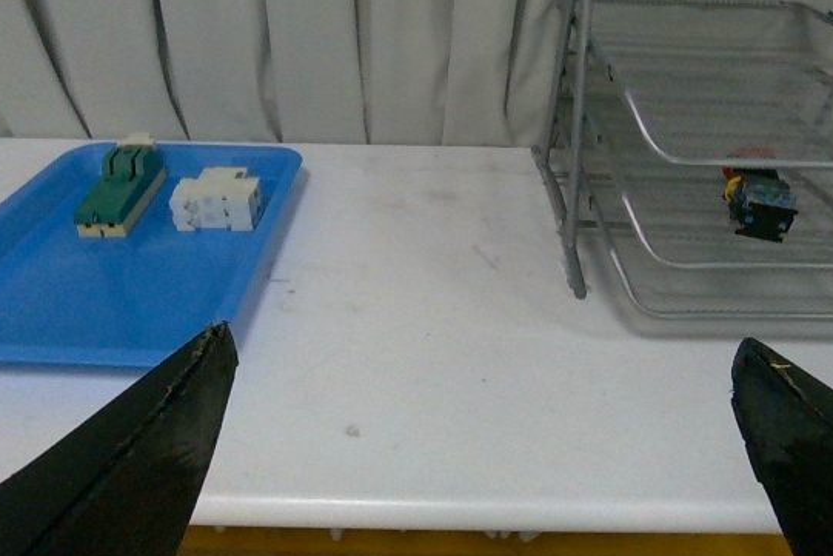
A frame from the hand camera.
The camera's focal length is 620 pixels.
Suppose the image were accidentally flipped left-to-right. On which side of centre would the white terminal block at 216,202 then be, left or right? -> right
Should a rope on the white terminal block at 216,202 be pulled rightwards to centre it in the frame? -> yes
